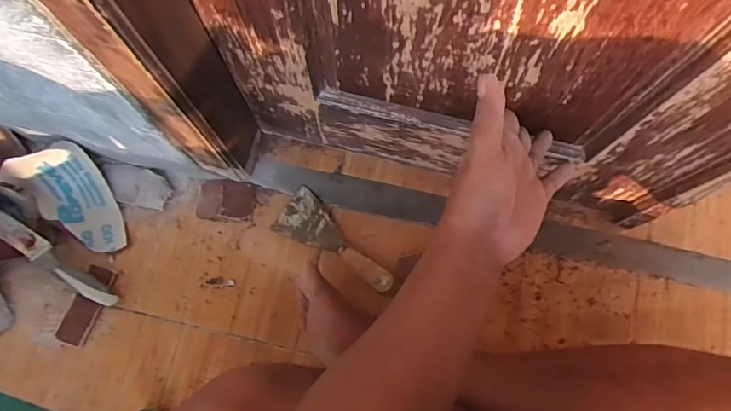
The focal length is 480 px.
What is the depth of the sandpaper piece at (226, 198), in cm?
62.5
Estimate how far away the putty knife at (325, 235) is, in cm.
60.9
